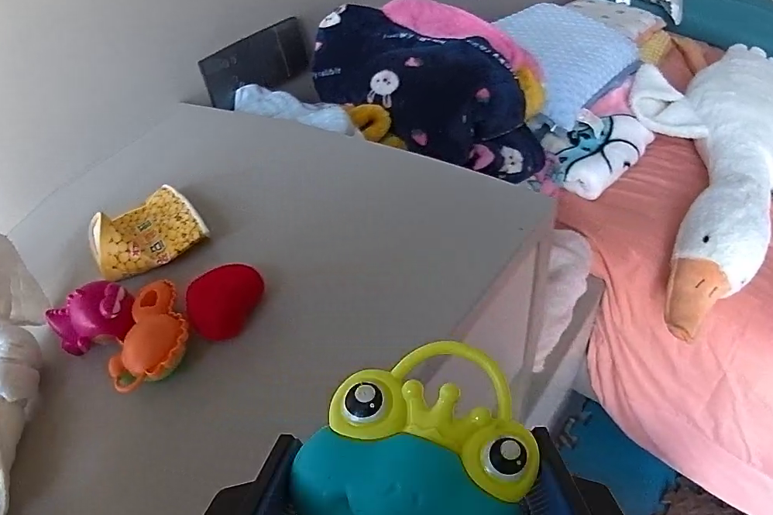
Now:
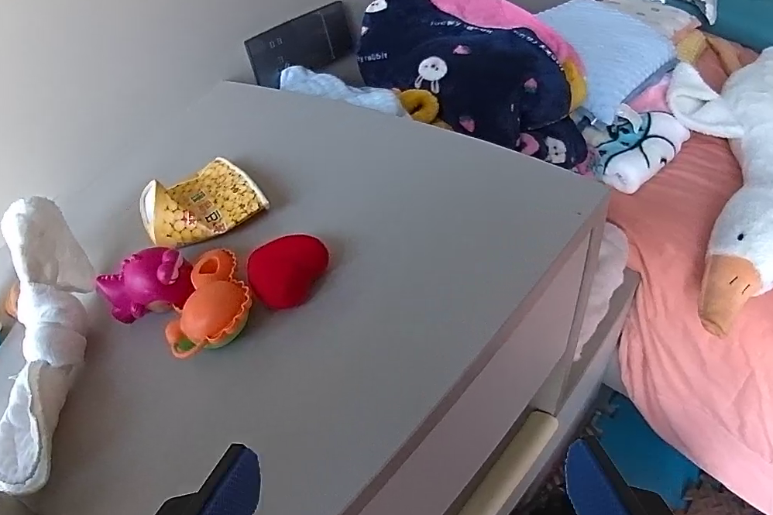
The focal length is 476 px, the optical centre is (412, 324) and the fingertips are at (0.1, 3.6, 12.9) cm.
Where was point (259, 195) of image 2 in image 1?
[200, 224]
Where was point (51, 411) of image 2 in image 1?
[8, 445]
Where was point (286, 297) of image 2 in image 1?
[222, 329]
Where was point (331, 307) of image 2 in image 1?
[268, 337]
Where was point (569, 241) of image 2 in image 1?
[511, 257]
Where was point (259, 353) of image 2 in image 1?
[198, 385]
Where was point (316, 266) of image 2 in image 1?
[252, 296]
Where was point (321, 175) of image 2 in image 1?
[266, 200]
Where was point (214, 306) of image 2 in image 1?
[153, 340]
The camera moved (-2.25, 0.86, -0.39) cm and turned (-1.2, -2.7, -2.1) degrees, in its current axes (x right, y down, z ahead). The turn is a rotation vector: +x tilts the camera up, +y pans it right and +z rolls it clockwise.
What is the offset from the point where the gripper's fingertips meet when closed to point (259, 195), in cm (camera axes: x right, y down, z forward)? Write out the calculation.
In image 1: (200, 224)
Lens distortion: too large to triangulate
Depth by eye ≈ 29.9 cm
Right of the camera ≈ -10.3 cm
Down from the camera ≈ -8.6 cm
From the fingertips = (right, down, depth) - fingertips = (-10.3, -8.6, 29.9) - (0.1, 3.6, 12.9) = (-10.4, -12.2, 17.0) cm
Would closing now pinch that exact spot? no
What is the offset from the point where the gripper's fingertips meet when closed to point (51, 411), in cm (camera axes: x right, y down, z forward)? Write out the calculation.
In image 1: (8, 445)
Lens distortion: too large to triangulate
Depth by eye ≈ 21.3 cm
Right of the camera ≈ -20.9 cm
Down from the camera ≈ 5.1 cm
From the fingertips = (right, down, depth) - fingertips = (-20.9, 5.1, 21.3) - (0.1, 3.6, 12.9) = (-21.0, 1.5, 8.4) cm
Would closing now pinch that exact spot? no
